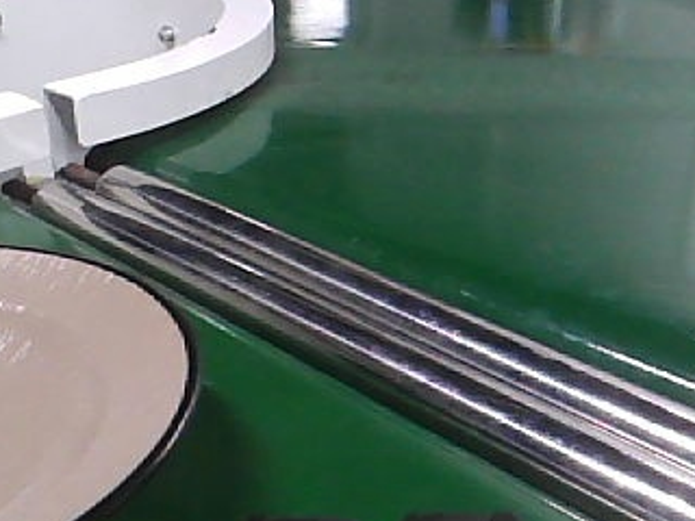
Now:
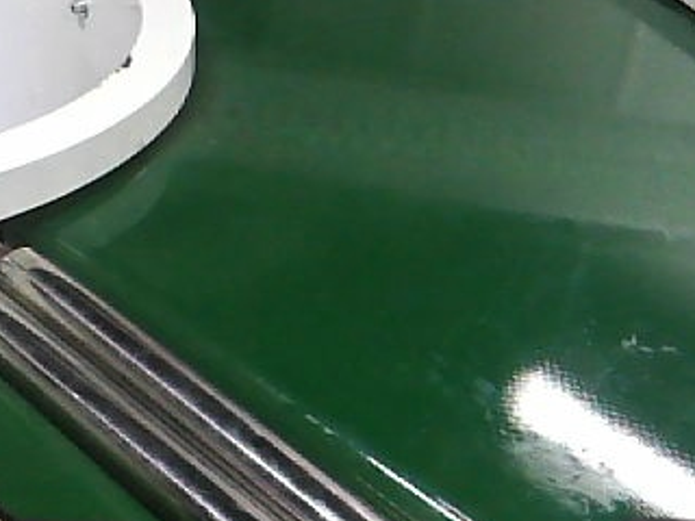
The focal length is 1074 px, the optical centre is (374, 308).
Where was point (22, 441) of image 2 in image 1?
hidden
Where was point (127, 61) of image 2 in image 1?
[211, 30]
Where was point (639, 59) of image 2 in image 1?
out of view
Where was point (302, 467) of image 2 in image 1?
[406, 287]
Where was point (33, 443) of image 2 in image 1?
hidden
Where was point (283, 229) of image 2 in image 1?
[370, 143]
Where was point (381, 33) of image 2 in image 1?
[451, 24]
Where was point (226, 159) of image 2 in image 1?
[311, 105]
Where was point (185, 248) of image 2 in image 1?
[277, 160]
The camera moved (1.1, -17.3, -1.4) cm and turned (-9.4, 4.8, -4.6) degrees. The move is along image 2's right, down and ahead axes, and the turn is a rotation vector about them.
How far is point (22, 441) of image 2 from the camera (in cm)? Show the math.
Same point in image 1: hidden, so can't triangulate
Depth ≈ 51.5 cm
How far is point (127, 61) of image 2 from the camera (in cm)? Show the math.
Same point in image 1: (211, 30)
Lens distortion: small
With the camera's turn undone = (211, 30) rotated by (9.4, -4.8, 4.6) degrees = (137, -192)
Disparity in y = -192 − 61 = -253 px
Pixels from centre = -192 − 308 = -500 px
Depth = (focal length × move down − pixels from centre × move ahead) ÷ disparity = (1074 × (-17.3) − (-500) × (-1.4)) ÷ (-253) = (-18580.2 − 700) ÷ (-253) = -19280.2 ÷ (-253) = 76.2 cm
